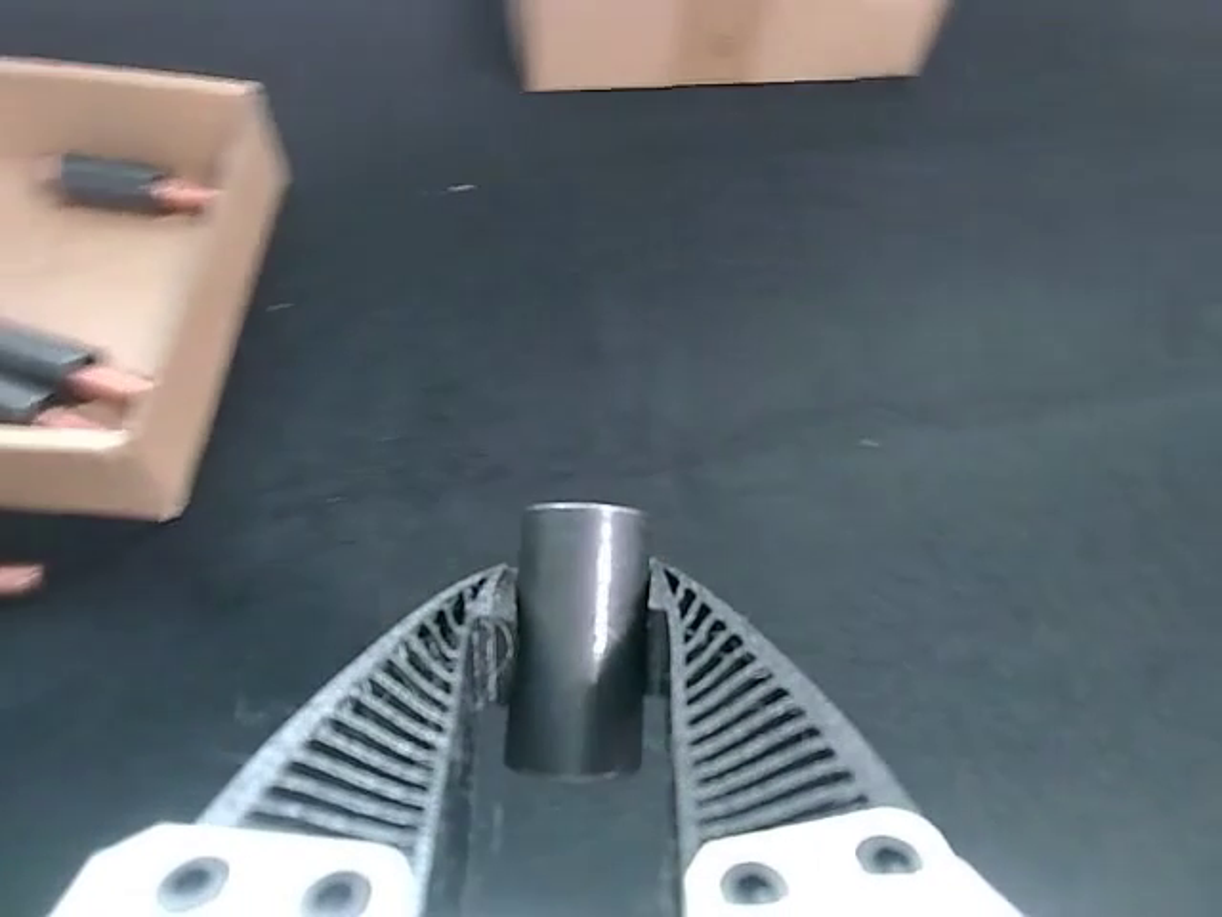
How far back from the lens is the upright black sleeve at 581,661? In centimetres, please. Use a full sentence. The upright black sleeve at 581,661 is at a depth of 12 centimetres.
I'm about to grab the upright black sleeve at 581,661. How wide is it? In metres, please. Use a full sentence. A grasp on the upright black sleeve at 581,661 requires a jaw opening of about 0.02 metres.
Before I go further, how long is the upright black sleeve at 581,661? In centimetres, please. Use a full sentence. The true length of the upright black sleeve at 581,661, not its pixel size, is 4 centimetres.
